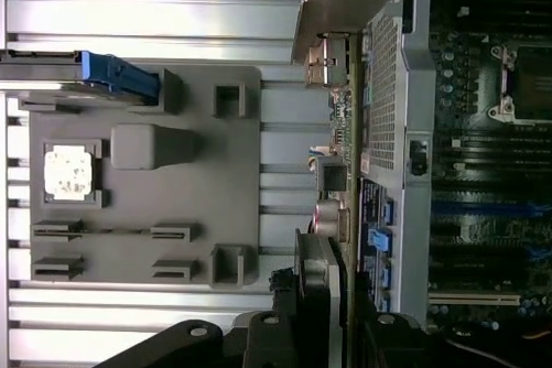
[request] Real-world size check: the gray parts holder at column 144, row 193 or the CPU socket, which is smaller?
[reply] The CPU socket
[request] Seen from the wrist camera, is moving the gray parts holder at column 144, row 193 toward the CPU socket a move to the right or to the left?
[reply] Right
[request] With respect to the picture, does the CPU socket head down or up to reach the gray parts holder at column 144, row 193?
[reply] Down
